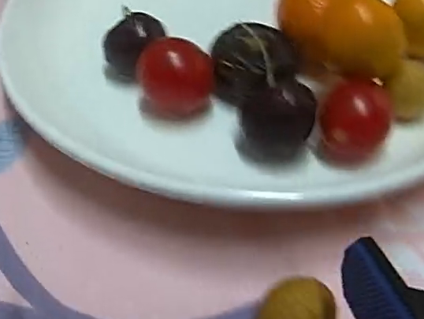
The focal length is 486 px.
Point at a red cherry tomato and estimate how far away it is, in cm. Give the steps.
Position in the image: (354, 117)
Edge pixels: (357, 79), (357, 164)
Size in pixels = 164 - 79 = 85 px
True size ≈ 3.1 cm
Depth = focal length · true size / size in pixels = 486 · 3.1 / 85 = 17.7 cm
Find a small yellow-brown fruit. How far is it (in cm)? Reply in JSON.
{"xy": [295, 316], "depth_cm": 12.7}
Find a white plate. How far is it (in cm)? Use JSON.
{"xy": [69, 79], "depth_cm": 22.7}
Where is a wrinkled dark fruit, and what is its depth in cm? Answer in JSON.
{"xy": [252, 51], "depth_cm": 20.1}
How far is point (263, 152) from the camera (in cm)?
18.8
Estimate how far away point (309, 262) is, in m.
0.158
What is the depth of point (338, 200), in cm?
13.7
